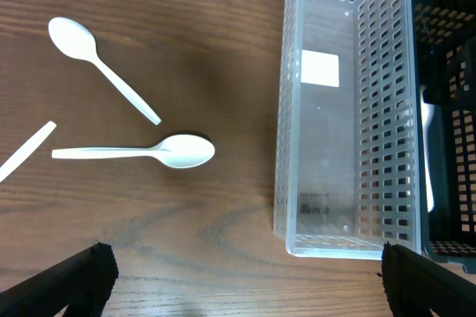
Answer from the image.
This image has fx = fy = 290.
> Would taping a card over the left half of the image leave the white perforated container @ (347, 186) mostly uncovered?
Yes.
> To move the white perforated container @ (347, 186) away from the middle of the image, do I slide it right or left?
Right.
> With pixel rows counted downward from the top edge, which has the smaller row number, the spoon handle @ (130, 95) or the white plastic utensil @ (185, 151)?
The spoon handle.
